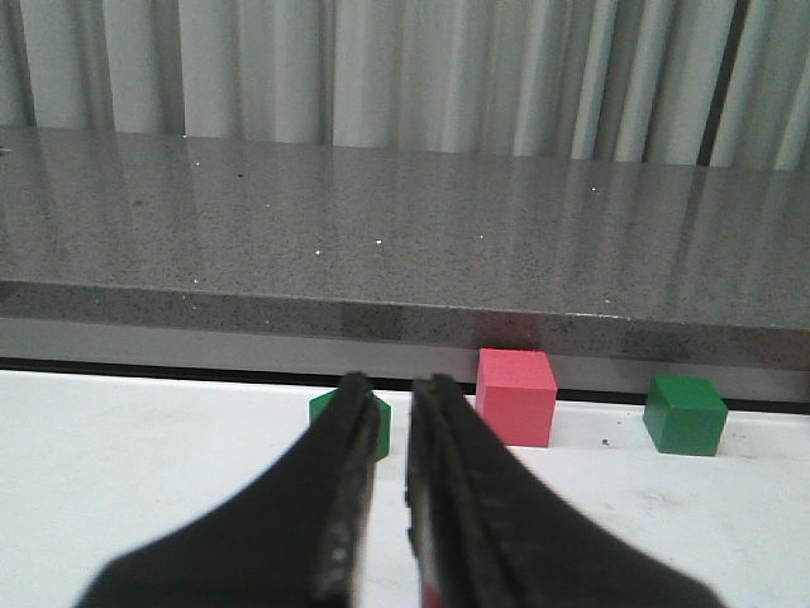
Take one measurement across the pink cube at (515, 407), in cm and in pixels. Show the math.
Real span ≈ 8.1 cm
Endpoints: (513, 445), (519, 351)
Apparent span = √((519 − 513)² + (445 − 351)²) = 94 px
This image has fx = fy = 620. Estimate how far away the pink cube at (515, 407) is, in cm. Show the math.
Depth = focal length × real span ÷ apparent span = 620 × 8.1 ÷ 94 = 53.4 cm
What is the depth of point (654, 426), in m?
0.547
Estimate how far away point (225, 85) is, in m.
1.111
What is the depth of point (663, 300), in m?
0.601
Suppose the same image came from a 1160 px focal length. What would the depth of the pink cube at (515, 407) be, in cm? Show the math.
Depth = focal length × real span ÷ apparent span = 1160 × 8.1 ÷ 94 = 100.0 cm
